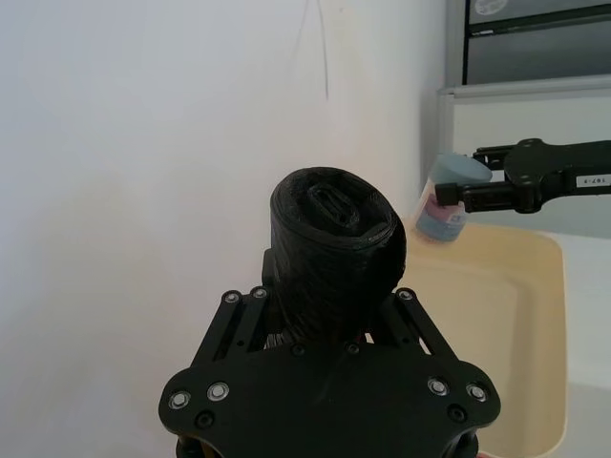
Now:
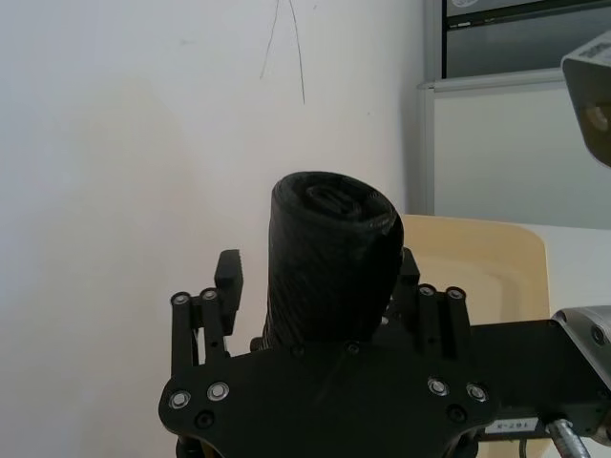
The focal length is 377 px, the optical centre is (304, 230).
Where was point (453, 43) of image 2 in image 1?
[475, 50]
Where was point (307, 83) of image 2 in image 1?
[331, 82]
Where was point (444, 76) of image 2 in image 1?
[464, 82]
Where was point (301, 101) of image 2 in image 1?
[324, 100]
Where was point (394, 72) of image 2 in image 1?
[415, 76]
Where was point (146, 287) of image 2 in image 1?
[169, 272]
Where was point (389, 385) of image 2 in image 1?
on the gripper
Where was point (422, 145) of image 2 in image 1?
[440, 151]
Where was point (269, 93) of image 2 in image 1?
[294, 89]
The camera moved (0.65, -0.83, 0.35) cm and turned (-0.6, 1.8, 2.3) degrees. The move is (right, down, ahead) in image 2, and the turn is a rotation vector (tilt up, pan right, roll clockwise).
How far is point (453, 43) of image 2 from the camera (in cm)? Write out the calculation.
Same point in image 1: (475, 50)
Lens distortion: small
Corrected for the turn = (475, 50) rotated by (0.6, -1.8, -2.3) degrees = (454, 41)
Shift in y = 41 − 43 = -2 px, too small to triangulate
Depth by eye ≈ 120.7 cm
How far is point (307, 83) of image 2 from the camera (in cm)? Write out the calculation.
Same point in image 1: (331, 82)
Lens distortion: small
Corrected for the turn = (331, 82) rotated by (0.6, -1.8, -2.3) degrees = (313, 77)
Shift in x = 313 − 307 = 6 px, too small to triangulate
Depth by eye ≈ 42.2 cm
